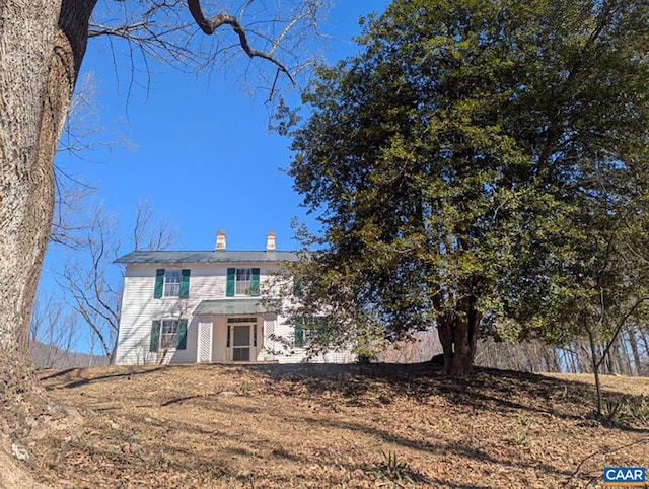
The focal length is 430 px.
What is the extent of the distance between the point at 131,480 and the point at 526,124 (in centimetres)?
748

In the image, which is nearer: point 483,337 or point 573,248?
point 573,248

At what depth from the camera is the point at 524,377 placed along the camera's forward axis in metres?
9.77

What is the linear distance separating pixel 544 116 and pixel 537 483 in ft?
19.0

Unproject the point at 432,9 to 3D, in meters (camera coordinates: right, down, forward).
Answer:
(1.93, -4.19, 7.72)

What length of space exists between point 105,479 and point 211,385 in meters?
5.62

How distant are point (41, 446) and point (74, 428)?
458 mm

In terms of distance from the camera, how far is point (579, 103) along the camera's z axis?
7293 millimetres

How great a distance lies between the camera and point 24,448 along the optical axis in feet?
11.0

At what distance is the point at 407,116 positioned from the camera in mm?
7789

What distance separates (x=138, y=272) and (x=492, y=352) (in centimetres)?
2100

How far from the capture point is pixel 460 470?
4340 mm

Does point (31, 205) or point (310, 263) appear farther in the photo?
point (310, 263)

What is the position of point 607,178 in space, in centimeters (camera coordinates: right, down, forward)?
(460, -108, 702)

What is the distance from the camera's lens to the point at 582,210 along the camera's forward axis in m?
7.03

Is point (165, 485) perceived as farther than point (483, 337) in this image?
No

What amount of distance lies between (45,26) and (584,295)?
7329 millimetres

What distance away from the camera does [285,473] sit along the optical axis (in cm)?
402

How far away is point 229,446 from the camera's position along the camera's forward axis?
4.73 m

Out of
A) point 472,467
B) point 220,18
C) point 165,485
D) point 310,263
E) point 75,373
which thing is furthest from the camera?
point 75,373

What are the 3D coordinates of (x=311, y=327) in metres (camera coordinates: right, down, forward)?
(-0.23, 1.51, 7.92)

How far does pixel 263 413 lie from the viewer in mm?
6715

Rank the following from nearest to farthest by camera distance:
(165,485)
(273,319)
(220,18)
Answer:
1. (165,485)
2. (220,18)
3. (273,319)
